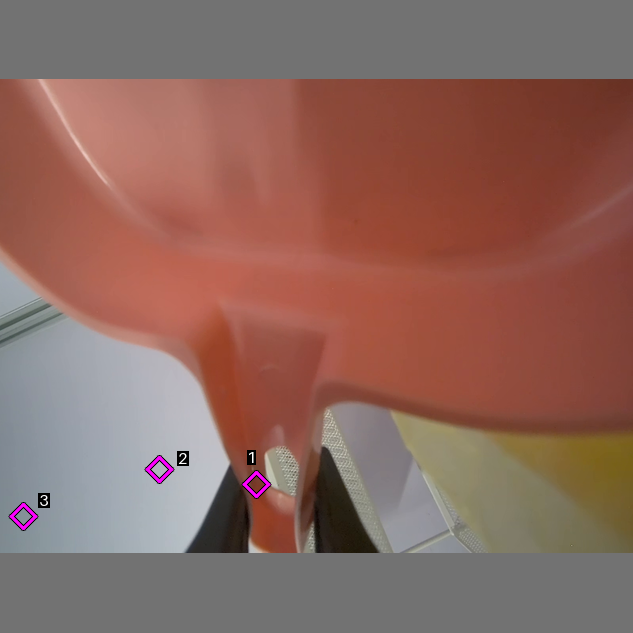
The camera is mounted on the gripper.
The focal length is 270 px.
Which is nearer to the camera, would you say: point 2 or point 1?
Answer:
Point 1
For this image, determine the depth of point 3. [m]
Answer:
About 0.346 metres
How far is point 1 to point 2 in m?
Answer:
About 0.392 metres
